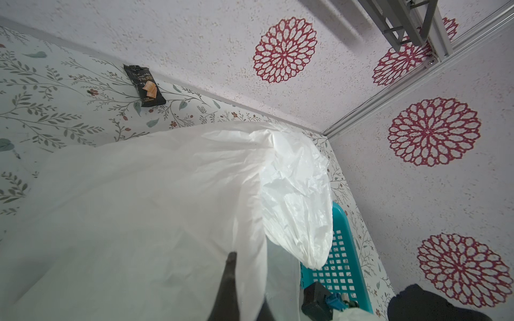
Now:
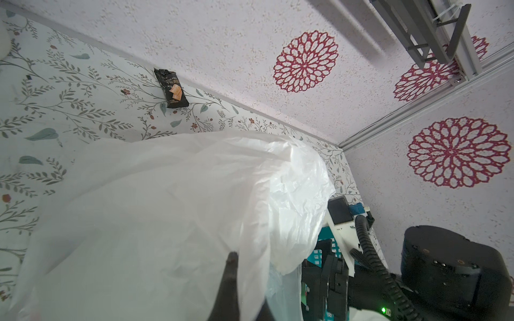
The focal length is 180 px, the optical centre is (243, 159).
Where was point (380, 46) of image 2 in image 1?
[357, 31]
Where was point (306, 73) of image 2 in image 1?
[287, 62]
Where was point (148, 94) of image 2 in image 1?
[119, 93]
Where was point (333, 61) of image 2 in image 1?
[313, 48]
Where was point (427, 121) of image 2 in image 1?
[404, 103]
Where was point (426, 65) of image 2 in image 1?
[402, 48]
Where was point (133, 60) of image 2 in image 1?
[99, 56]
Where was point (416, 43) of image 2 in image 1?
[391, 26]
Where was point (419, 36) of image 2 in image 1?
[394, 19]
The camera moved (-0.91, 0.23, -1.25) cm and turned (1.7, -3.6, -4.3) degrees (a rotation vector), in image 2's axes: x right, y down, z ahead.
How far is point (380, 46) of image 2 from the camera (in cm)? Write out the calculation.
Same point in image 1: (357, 31)
Lens distortion: small, but non-square pixels can throw off triangulation
Depth ≈ 47.8 cm
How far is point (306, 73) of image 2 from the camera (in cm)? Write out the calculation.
Same point in image 1: (287, 62)
Lens distortion: small, but non-square pixels can throw off triangulation
Depth ≈ 52.2 cm
